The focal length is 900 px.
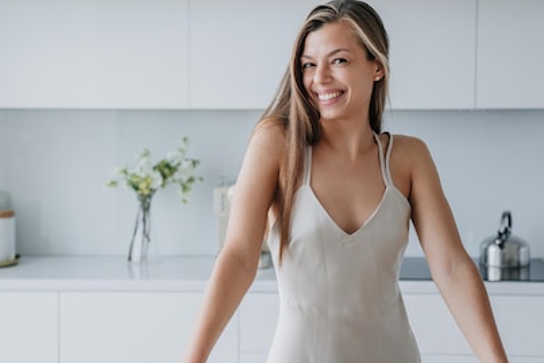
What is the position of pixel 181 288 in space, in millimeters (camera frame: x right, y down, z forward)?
(-289, 340, 2870)

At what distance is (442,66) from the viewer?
297cm

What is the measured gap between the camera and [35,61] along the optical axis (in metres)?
3.04

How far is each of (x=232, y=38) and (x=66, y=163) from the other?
0.86 m

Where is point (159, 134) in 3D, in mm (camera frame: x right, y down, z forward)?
(-424, -179, 3392)

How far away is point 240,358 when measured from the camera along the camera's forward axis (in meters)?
2.88

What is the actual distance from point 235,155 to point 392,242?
1593 mm

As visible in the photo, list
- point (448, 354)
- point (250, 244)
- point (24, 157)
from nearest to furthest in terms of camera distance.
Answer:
point (250, 244) → point (448, 354) → point (24, 157)

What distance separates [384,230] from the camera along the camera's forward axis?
1.84m

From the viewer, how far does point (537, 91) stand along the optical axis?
2.96 meters

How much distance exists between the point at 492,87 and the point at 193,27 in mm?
1016

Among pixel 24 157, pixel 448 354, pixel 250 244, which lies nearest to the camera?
pixel 250 244

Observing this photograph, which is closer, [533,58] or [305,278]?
[305,278]

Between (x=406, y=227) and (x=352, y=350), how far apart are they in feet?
0.91

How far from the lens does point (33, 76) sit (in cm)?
305

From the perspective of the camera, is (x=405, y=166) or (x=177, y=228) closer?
(x=405, y=166)

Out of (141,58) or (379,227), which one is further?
(141,58)

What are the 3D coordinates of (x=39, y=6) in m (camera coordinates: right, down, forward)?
(-0.79, -0.60, 3.05)

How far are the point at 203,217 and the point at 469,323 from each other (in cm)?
179

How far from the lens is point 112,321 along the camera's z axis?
9.47ft

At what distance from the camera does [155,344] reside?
2879mm

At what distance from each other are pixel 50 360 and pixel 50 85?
0.92 metres

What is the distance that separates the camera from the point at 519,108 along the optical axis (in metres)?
3.17
